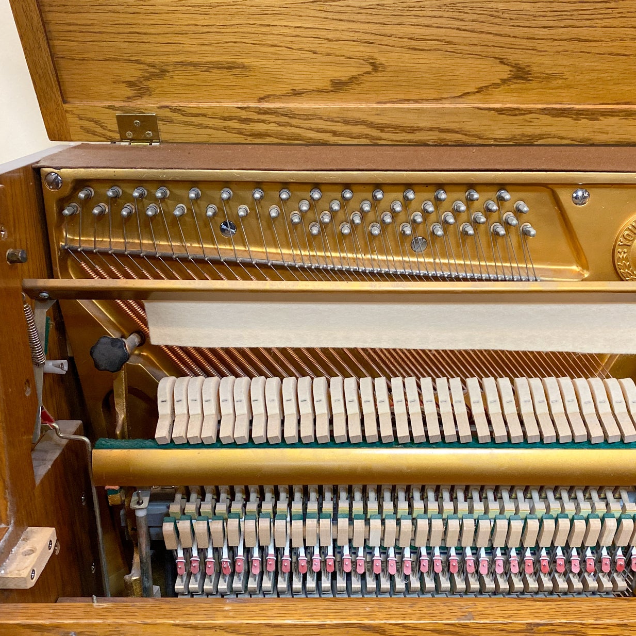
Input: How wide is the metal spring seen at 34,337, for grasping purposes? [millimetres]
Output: 10 mm wide.
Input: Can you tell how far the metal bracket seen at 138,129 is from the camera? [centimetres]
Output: Depth: 94.8 cm.
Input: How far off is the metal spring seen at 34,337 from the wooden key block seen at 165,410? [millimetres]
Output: Straight line: 130 mm.
